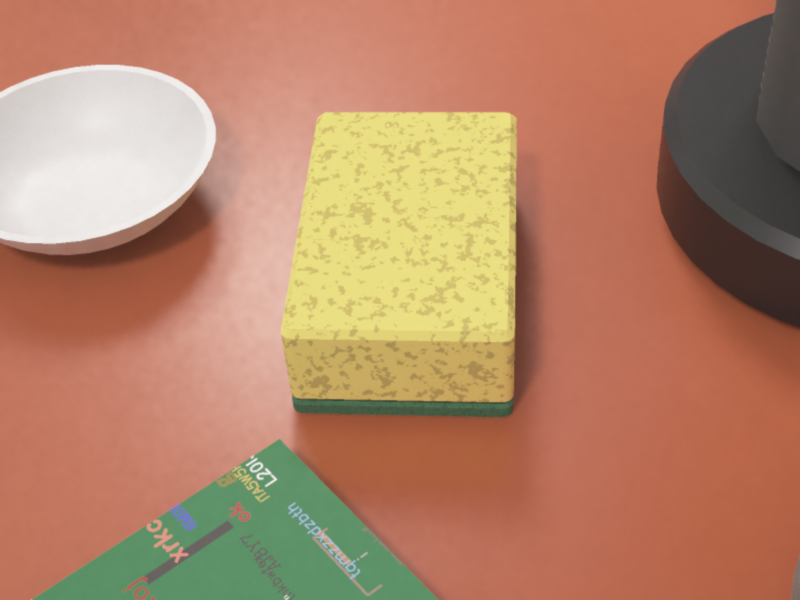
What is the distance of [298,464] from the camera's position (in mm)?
376

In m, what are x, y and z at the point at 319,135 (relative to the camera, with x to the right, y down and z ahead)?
(-0.026, -0.053, 0.438)

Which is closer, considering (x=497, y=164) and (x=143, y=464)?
(x=143, y=464)

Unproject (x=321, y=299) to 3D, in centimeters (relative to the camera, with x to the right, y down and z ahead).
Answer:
(-2.2, 0.0, 38.6)

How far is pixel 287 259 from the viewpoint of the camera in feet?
1.48

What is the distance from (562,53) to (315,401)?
197 mm

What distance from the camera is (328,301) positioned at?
0.39 m

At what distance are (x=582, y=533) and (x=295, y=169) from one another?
0.18 m

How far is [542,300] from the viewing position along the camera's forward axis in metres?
0.43

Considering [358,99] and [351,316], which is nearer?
[351,316]

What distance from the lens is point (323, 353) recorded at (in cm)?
38.2

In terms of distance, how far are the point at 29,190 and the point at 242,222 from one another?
0.08 meters

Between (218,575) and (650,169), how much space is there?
0.22m

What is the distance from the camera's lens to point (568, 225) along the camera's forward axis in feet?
1.49

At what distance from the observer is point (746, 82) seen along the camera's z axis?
0.45 meters

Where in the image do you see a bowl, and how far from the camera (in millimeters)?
(97, 156), 487 millimeters

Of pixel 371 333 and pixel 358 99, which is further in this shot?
pixel 358 99

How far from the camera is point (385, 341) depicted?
1.237 ft
